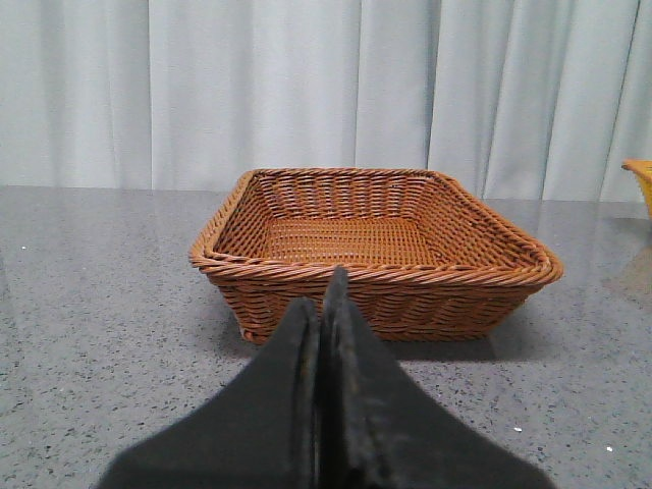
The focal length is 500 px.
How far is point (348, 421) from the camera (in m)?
0.072
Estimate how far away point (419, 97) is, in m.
0.760
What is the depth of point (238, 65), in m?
0.742
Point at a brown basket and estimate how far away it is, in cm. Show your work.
Pixel: (372, 267)
Opposite edges: (189, 257), (550, 251)
Size in pixels = sqrt((550 - 189)**2 + (257 - 251)**2) = 361 px
Actual size ~ 23.9 cm
Distance from the camera = focal length * actual size / size in pixels = 500 * 23.9 / 361 = 33.1 cm
